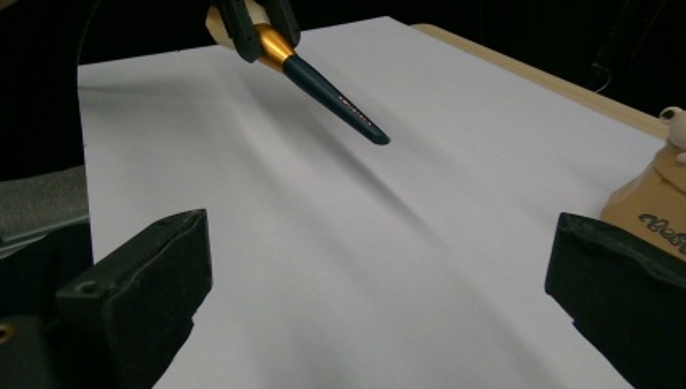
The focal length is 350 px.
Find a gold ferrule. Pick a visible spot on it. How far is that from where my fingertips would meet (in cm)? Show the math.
Where the fingertips would meet: at (370, 221), depth ≈ 11.2 cm
Gold ferrule: at (277, 47), depth ≈ 25.0 cm
Forward = object depth − fingertip depth = 25.0 − 11.2 = 13.8 cm
Right of the fingertips ≈ -5.5 cm
Down from the fingertips ≈ -11.4 cm
Total distance = √(forward² + right² + down²) = √(13.8² + (-5.5)² + (-11.4)²) = 18.7 cm
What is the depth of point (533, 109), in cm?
39.8
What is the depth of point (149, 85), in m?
0.43
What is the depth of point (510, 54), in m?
1.34
